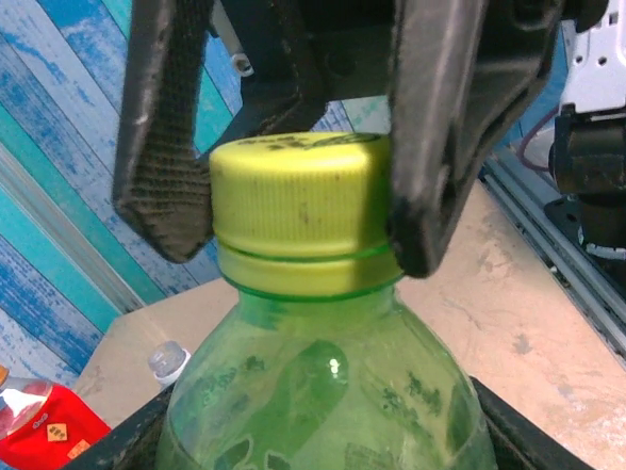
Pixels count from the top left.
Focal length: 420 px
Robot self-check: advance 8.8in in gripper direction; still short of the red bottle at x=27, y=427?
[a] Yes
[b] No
b
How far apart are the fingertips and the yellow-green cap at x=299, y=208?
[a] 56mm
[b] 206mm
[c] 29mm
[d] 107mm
a
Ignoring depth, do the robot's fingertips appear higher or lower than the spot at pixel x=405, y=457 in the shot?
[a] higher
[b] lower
a
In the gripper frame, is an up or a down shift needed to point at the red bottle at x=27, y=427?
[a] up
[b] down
b
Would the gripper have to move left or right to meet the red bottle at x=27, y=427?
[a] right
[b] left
b
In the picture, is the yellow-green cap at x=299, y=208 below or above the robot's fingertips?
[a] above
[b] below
a
